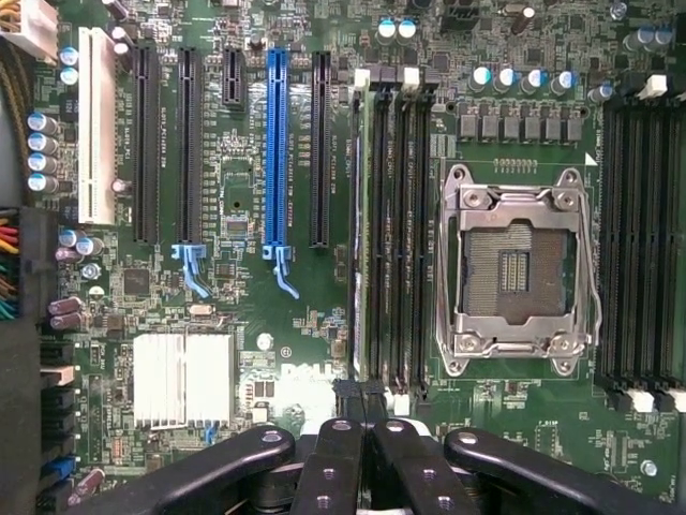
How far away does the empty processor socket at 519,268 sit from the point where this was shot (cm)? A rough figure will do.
20 cm
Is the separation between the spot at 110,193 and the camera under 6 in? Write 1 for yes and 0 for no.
0
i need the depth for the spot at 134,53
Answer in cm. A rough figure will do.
19 cm
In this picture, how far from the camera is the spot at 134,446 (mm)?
203 mm
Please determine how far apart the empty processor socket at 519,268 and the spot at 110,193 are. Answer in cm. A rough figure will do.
20 cm
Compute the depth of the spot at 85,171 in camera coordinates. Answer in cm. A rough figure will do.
18 cm
